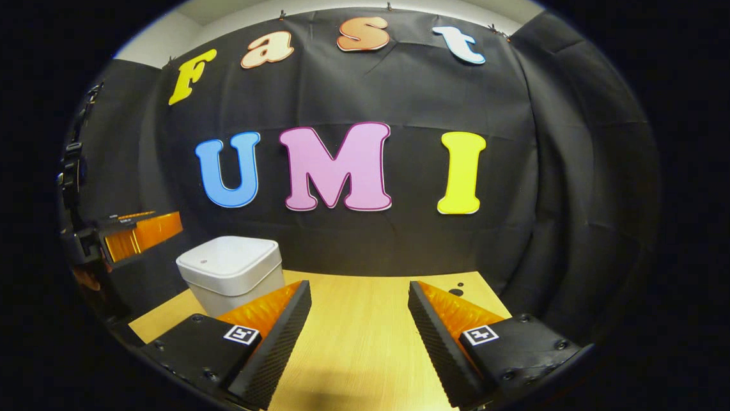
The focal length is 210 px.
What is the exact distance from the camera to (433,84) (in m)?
0.534

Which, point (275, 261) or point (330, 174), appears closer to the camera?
point (275, 261)

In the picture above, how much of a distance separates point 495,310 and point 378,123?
2.513 feet

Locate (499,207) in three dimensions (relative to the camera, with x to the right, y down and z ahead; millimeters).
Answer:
(493, 9, 629)

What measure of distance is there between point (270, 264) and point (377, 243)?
39.1 centimetres

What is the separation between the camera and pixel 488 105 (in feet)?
1.770

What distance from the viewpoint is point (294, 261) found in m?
0.744

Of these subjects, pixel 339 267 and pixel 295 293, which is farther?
pixel 339 267

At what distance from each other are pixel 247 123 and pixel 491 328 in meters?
0.793

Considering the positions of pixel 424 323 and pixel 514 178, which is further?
pixel 514 178

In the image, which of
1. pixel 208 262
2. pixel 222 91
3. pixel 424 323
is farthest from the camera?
pixel 222 91

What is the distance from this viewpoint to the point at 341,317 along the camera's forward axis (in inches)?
20.05

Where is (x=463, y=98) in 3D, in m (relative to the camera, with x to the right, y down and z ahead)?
(0.337, -0.405, 0.540)

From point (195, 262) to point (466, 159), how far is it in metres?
0.794

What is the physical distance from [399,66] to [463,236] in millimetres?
702

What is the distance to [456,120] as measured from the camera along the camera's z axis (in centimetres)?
55.8

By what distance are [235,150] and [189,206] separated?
1.239 ft

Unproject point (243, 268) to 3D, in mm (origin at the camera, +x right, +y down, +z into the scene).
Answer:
(-216, 130, 305)

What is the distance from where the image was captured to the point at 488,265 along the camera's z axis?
69.9cm

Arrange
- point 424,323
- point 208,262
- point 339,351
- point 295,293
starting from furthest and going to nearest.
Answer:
point 339,351, point 208,262, point 295,293, point 424,323

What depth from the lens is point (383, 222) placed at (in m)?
0.656

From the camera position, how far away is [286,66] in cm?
52.2

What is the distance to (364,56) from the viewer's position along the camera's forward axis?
0.518 meters
